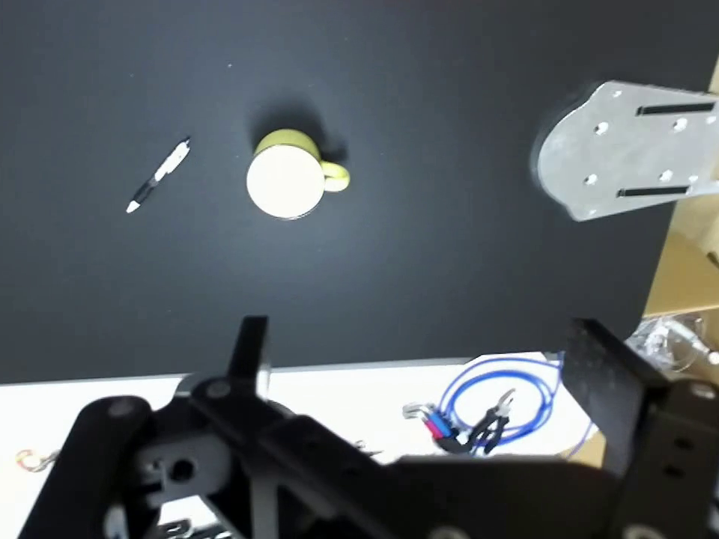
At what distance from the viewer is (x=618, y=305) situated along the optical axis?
903 mm

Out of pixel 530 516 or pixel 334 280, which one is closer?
pixel 530 516

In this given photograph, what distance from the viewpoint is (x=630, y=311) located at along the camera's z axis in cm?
91.0

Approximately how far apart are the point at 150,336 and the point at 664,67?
0.814 meters

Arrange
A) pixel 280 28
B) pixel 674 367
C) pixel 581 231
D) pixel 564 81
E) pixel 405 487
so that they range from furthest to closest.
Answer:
pixel 674 367 > pixel 581 231 > pixel 564 81 > pixel 280 28 > pixel 405 487

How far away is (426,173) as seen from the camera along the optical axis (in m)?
0.760

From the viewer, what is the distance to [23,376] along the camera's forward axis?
0.885m

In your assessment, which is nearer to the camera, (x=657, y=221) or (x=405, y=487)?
(x=405, y=487)

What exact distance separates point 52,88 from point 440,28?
1.574 ft

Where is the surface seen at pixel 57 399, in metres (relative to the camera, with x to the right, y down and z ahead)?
(-0.534, 0.230, 0.933)

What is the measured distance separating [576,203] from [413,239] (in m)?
0.226

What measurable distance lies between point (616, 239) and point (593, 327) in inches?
29.74

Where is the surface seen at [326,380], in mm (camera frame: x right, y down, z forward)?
(-58, 194, 956)

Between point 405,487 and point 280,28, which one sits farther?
point 280,28

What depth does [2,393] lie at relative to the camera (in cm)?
91.8

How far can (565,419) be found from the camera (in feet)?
3.462

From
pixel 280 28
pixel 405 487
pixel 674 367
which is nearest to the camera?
pixel 405 487

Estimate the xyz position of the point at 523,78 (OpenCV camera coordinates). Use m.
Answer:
(0.203, -0.238, 0.706)

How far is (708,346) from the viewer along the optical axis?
1.405 m

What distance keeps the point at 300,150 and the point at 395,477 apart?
1.920ft

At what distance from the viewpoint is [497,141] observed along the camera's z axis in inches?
29.32

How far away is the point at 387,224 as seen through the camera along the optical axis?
794 millimetres

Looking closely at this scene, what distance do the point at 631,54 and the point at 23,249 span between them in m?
0.855
